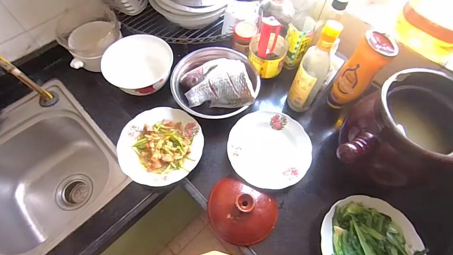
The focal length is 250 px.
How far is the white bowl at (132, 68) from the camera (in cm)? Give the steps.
Opposite edges: (100, 63), (172, 63)
Actual size ≈ 19.6 cm
Size in pixels = 172 - 100 = 72 px
Depth = focal length * actual size / size in pixels = 250 * 19.6 / 72 = 68.1 cm
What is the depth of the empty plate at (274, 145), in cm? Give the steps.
Opposite edges: (226, 150), (312, 150)
Actual size ≈ 20.7 cm
Size in pixels = 312 - 226 = 86 px
Depth = focal length * actual size / size in pixels = 250 * 20.7 / 86 = 60.2 cm
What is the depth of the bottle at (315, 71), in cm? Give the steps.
Opposite edges: (333, 19), (297, 112)
Actual size ≈ 23.1 cm
Size in pixels = sqrt((333 - 297)^2 + (112 - 19)^2) = 100 px
Depth = focal length * actual size / size in pixels = 250 * 23.1 / 100 = 57.8 cm
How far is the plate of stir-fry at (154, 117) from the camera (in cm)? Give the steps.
Opposite edges: (116, 145), (204, 145)
Actual size ≈ 21.1 cm
Size in pixels = 204 - 116 = 88 px
Depth = focal length * actual size / size in pixels = 250 * 21.1 / 88 = 59.9 cm
